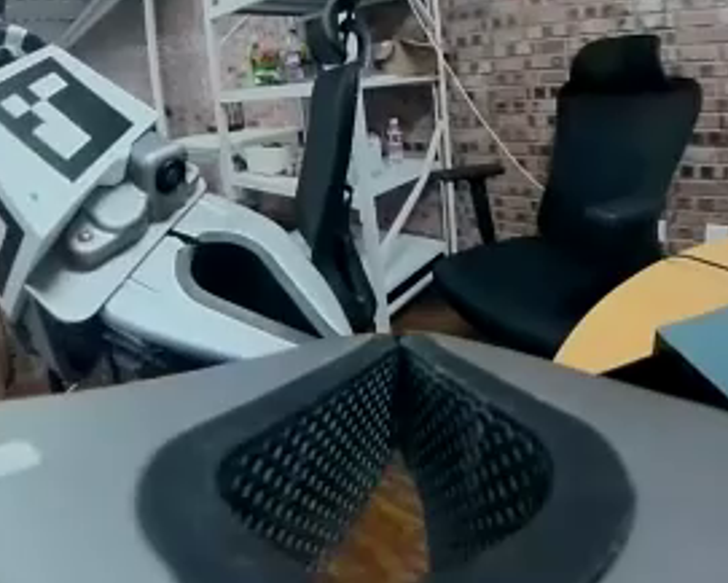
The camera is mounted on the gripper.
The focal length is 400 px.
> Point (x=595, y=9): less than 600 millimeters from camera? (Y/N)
N.
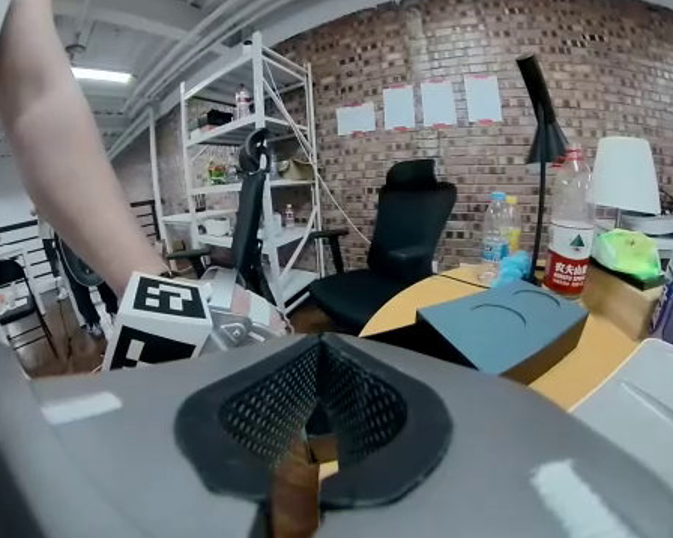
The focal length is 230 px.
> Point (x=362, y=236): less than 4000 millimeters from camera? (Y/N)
Y.
